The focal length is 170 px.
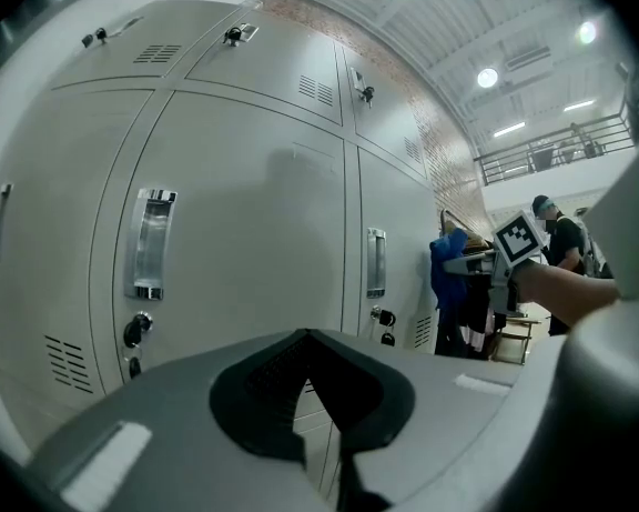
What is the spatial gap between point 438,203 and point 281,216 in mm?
1994

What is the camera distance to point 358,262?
0.24 meters

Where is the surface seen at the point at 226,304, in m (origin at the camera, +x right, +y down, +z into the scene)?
(-0.092, 0.050, 0.150)

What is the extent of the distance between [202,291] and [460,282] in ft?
1.37

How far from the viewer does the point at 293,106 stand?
20.1cm

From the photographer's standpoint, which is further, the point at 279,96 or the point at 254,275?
the point at 279,96

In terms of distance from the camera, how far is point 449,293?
11.50 inches

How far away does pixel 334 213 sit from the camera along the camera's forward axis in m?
0.22

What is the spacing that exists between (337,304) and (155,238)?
0.719ft

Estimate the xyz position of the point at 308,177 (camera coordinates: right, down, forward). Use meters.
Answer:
(-0.013, -0.103, 0.205)

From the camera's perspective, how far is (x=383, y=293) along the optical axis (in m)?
0.26

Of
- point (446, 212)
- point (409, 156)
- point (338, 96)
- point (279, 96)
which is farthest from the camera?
point (446, 212)

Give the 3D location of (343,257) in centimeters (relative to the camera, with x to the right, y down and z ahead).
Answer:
(3.2, 0.2, 22.5)

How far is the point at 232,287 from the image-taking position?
0.15 meters

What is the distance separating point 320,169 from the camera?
0.707 feet

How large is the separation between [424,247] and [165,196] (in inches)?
17.51

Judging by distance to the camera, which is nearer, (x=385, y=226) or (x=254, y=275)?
(x=254, y=275)

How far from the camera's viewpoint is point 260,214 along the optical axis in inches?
6.77

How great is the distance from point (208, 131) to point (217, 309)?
0.656 feet

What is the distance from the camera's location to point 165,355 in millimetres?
113

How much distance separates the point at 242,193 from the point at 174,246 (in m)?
0.09

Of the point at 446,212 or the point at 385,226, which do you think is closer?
the point at 385,226

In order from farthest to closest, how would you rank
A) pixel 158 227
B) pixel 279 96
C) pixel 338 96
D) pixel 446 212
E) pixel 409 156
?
pixel 446 212, pixel 409 156, pixel 338 96, pixel 279 96, pixel 158 227
